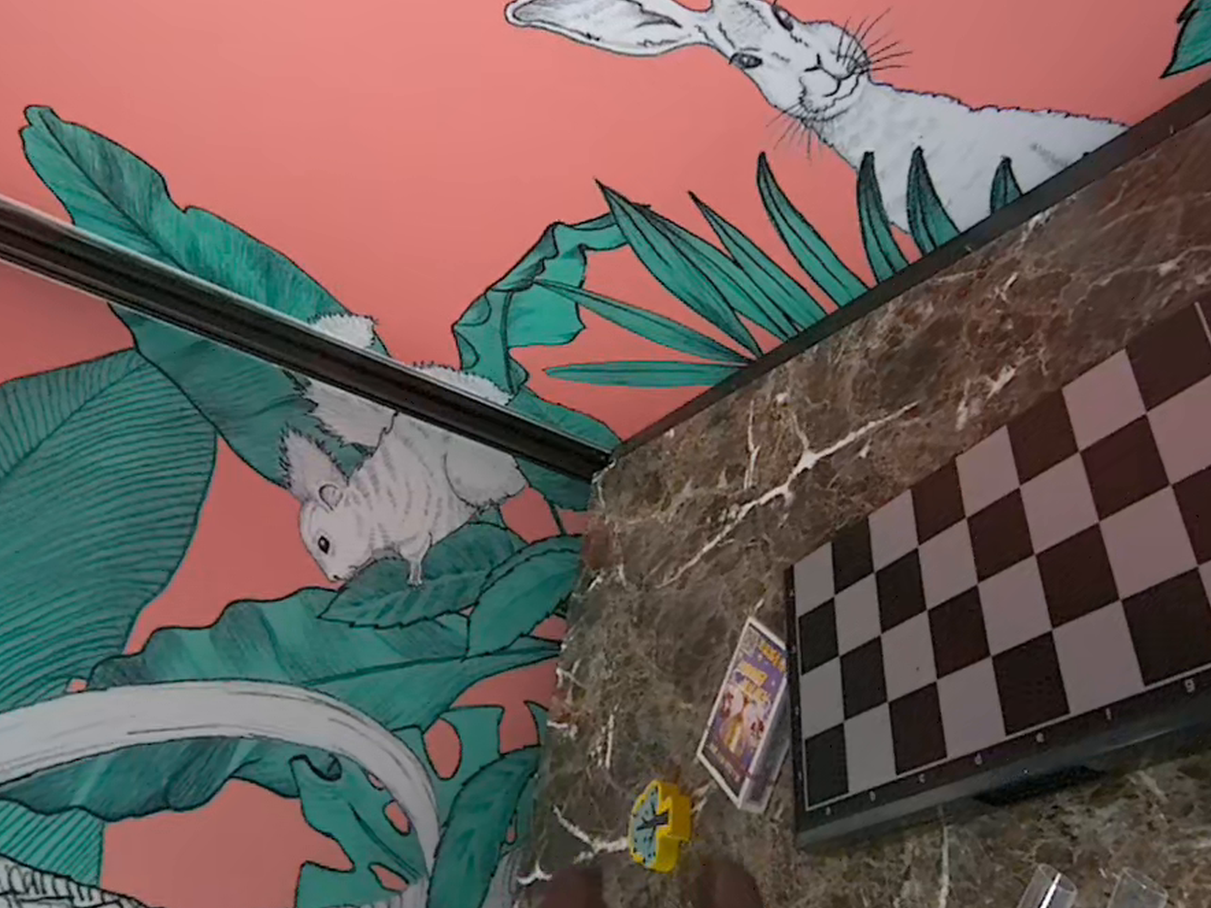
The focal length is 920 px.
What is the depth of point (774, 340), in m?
0.742
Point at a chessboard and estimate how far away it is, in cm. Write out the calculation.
Location: (1099, 599)
Edges: (969, 448), (1113, 768)
Span in pixels = √((1113 − 969)² + (768 − 448)²) = 351 px
Physical span ≈ 14.3 cm
Distance = focal length × physical span / span in pixels = 920 × 14.3 / 351 = 37.5 cm
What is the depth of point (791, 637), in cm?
52.1
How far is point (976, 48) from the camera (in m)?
0.480
